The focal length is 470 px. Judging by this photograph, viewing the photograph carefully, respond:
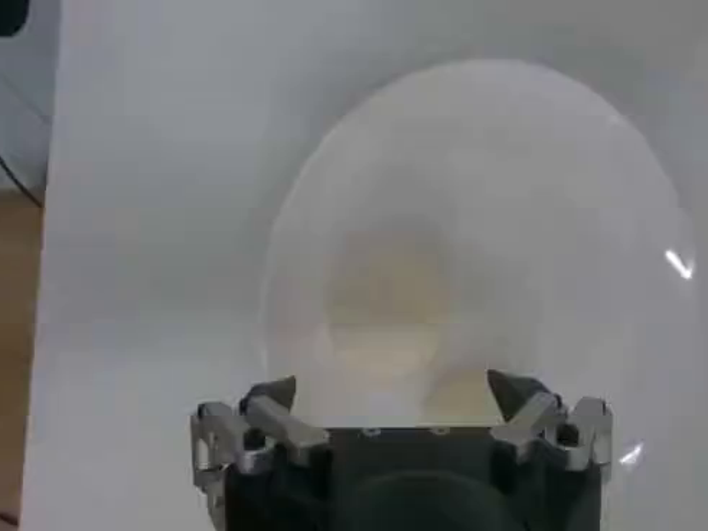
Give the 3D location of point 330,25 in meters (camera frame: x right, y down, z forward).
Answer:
(-0.014, -0.151, 0.297)

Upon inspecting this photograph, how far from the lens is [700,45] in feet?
1.155

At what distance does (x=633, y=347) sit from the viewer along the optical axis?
1.134 feet

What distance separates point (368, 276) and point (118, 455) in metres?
0.183

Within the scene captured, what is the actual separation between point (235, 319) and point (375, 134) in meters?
0.142

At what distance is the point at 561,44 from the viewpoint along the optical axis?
1.078 ft

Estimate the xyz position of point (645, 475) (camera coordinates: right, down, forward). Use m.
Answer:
(0.229, 0.165, 0.354)

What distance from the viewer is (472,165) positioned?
0.313m

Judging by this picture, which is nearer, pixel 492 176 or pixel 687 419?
pixel 492 176

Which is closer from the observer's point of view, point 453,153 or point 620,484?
point 453,153

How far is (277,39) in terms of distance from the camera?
0.955 feet

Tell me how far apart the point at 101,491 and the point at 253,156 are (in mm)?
218

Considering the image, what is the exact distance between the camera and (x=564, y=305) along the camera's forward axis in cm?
33.3

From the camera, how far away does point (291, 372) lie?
292 millimetres

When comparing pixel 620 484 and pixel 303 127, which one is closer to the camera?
pixel 303 127

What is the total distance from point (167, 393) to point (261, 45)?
217 millimetres

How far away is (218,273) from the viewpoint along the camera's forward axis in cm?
28.8
